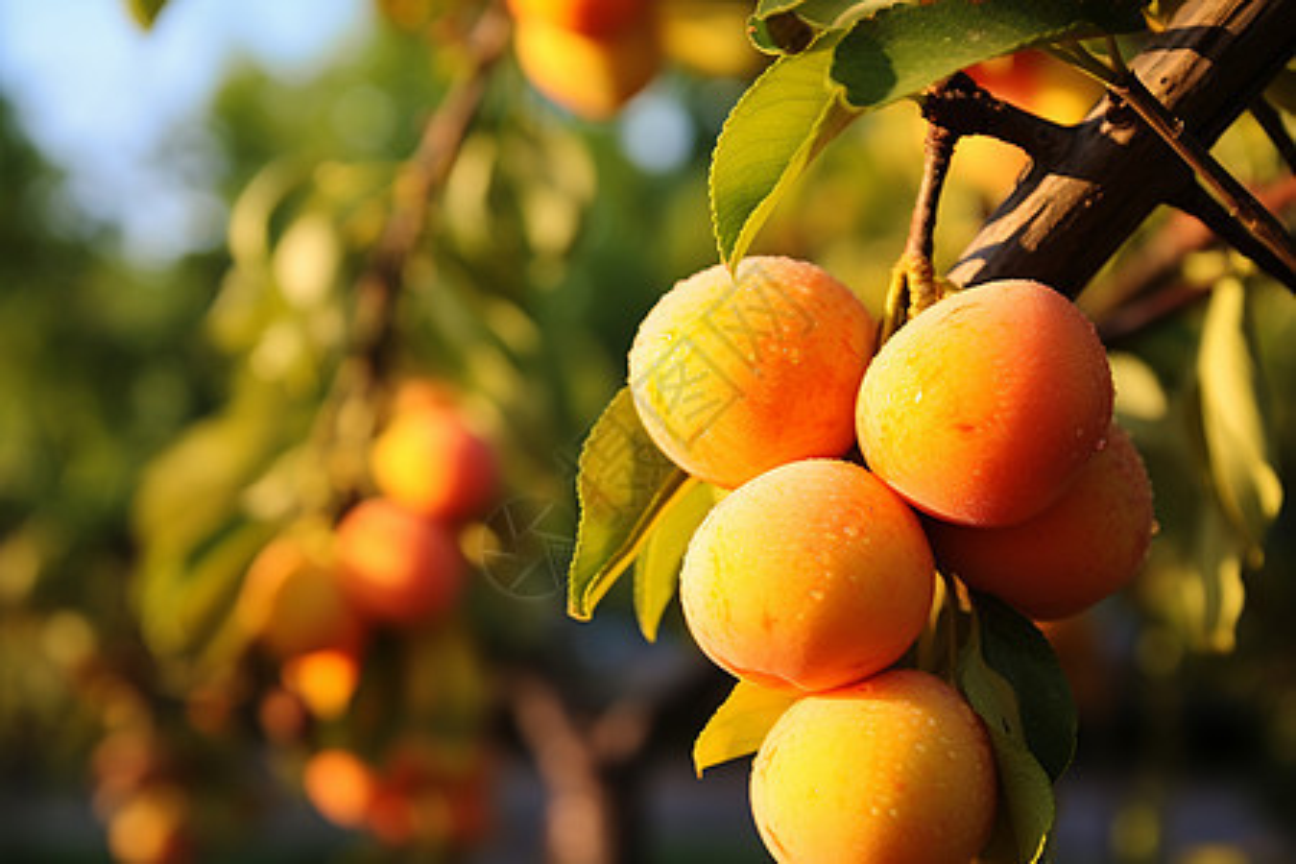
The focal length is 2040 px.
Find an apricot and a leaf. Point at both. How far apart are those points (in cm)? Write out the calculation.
Apricot: pixel (807, 577), depth ≈ 38.5 cm
Leaf: pixel (1236, 416), depth ≈ 52.5 cm
Gap across the image ≈ 12.5 cm
Depth gap = 52.5 - 38.5 = 14.0 cm
Total distance = √(gap across the image² + depth gap²) = √(12.5² + 14.0²) = 18.8 cm
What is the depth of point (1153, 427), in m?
0.634
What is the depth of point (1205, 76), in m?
0.385
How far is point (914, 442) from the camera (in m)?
0.381
